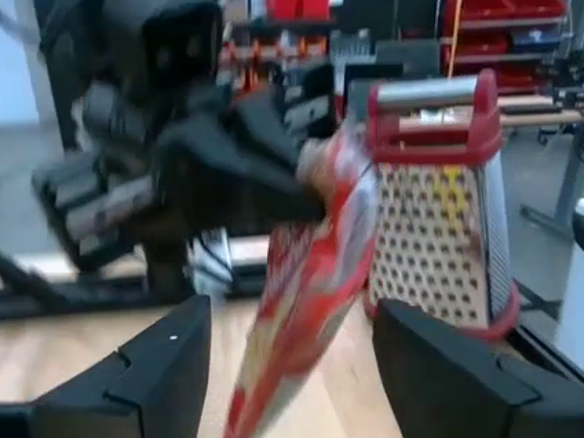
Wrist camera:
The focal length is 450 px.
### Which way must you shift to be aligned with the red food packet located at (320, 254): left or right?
right

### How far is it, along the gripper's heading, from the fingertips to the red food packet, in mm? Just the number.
40

